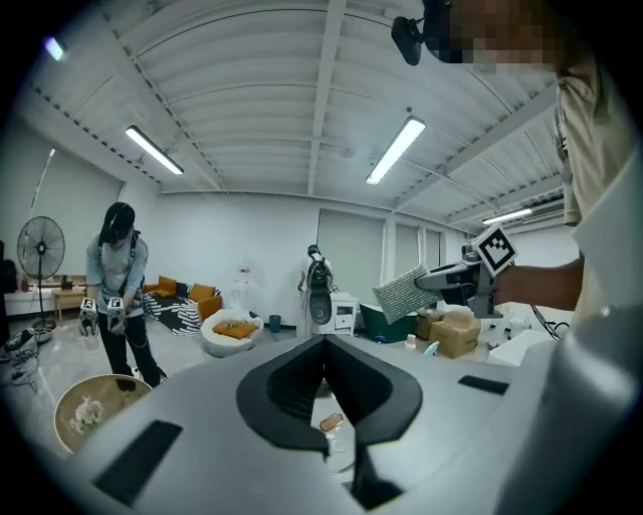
Measured in 3D, the distance from the spot at pixel (251, 295) to the spot at pixel (276, 291) is 0.5 m.
In the real scene, the spot at pixel (304, 270) and the spot at pixel (342, 216) are separated by 1.7 m, point to point.
The camera is separated from the spot at pixel (348, 238) by 3.2 m.
